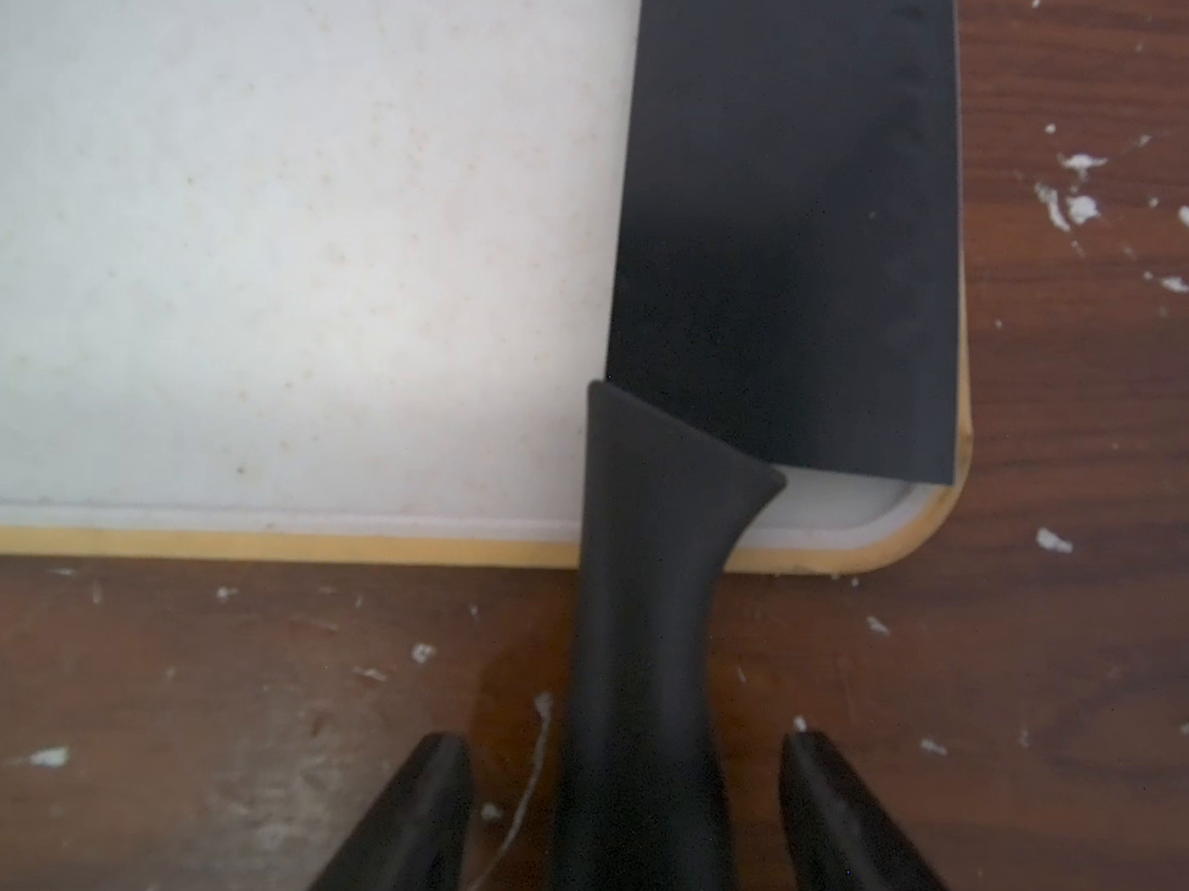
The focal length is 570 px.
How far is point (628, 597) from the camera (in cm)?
9.8
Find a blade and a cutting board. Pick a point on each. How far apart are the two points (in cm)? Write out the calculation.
Blade: pixel (787, 255), depth ≈ 11.5 cm
Cutting board: pixel (193, 181), depth ≈ 11.4 cm
Offset in the image plane ≈ 12.0 cm
Depth offset = 11.5 - 11.4 = 0.1 cm
Total distance = √(offset in the image plane² + depth offset²) = √(12.0² + 0.1²) = 12.0 cm
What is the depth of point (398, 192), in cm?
11.6
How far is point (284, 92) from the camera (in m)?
0.118
